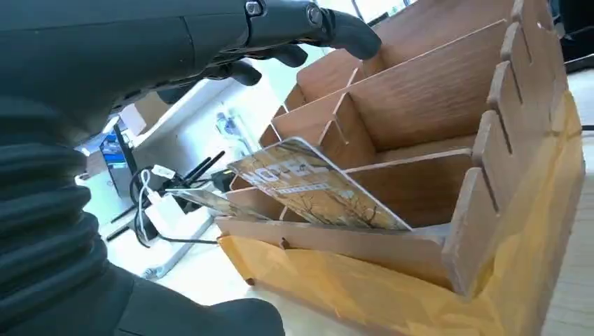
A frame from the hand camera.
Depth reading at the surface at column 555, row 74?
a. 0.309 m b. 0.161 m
b
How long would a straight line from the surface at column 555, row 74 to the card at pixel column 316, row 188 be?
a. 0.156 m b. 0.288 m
a
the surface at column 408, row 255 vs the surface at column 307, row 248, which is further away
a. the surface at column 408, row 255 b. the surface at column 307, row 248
b
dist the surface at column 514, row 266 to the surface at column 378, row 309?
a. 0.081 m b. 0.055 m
b
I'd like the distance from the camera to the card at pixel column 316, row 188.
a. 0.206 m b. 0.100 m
b
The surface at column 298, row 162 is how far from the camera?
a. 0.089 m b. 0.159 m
a
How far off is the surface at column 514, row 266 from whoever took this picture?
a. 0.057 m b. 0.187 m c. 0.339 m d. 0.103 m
d
